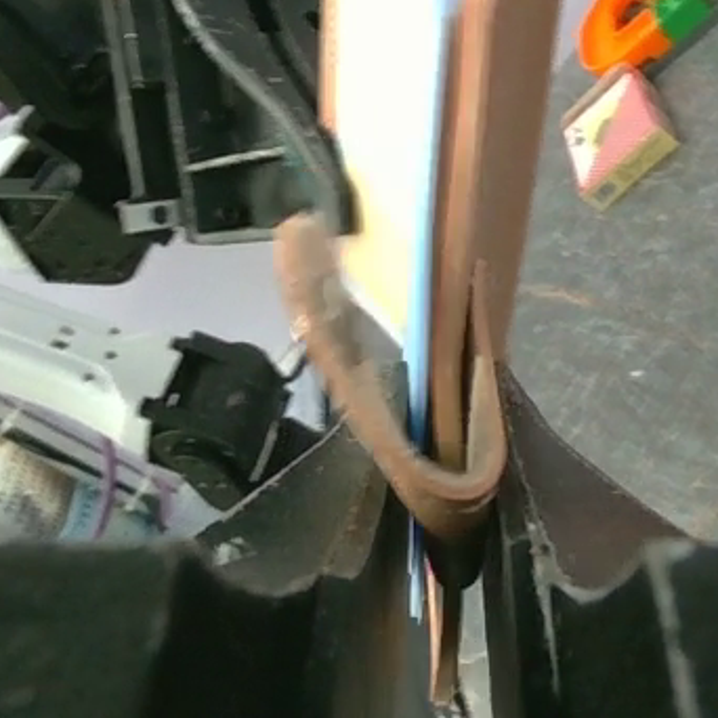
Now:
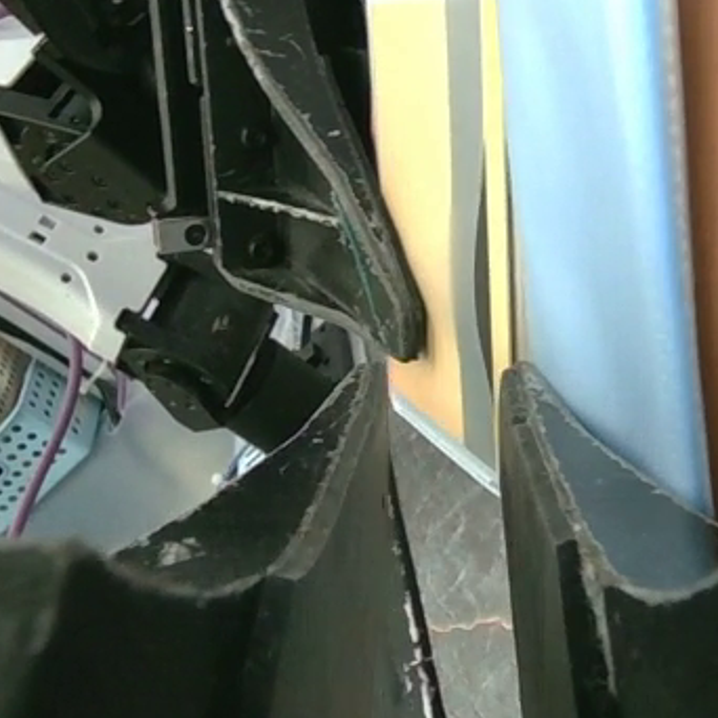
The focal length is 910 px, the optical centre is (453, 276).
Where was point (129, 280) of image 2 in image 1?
[147, 372]
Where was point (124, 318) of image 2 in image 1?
[147, 405]
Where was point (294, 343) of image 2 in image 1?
[314, 419]
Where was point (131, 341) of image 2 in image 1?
[155, 426]
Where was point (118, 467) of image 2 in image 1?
hidden
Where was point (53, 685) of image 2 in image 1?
on the gripper
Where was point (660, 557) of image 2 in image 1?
on the gripper
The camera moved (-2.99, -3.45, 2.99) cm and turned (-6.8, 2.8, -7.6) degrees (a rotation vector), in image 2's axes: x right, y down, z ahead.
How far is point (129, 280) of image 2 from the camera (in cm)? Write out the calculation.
Match in image 1: (147, 372)
Lens distortion: small
Corrected for the turn = (147, 372) rotated by (6.8, -2.8, 7.6) degrees = (95, 220)
Shift in y = 220 - 280 = -60 px
Pixels from centre = 220 - 276 = -56 px
Depth = (focal length × move down - pixels from centre × move ahead) / shift = (910 × (-3.45) - (-56) × 2.99) / (-60) = (-3139.5 - (-167.44)) / (-60) = -2972.06 / (-60) = 49.5 cm
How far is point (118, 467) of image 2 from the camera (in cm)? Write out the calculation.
Match in image 1: hidden, so can't triangulate
Estimated depth ≈ 79.6 cm
